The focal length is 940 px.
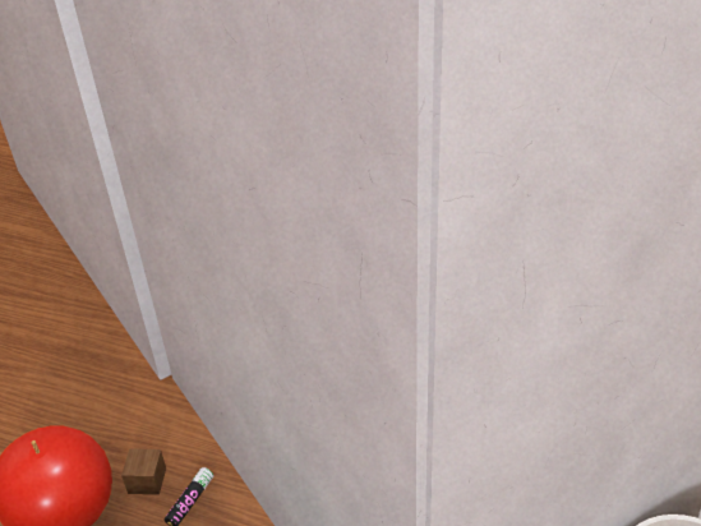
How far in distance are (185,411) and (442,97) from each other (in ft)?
1.652

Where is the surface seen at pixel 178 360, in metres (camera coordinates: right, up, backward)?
(-0.123, -0.070, -0.681)

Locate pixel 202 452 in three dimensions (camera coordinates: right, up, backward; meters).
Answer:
(-0.105, -0.135, -0.676)

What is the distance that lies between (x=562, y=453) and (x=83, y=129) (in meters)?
0.350

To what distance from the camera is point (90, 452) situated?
0.611 metres

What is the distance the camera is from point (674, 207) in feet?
1.158

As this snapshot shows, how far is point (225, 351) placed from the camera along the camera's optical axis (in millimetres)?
548

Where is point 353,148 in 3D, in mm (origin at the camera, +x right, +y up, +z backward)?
(1, 36, -294)

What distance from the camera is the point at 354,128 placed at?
0.942 ft

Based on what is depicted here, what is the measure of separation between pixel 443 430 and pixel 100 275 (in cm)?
47.8

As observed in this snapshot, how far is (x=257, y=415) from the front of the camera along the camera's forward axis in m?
0.545

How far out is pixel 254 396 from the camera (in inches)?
20.92

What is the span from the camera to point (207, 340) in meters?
0.575

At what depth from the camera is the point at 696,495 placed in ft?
1.897

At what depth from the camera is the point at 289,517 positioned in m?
0.583
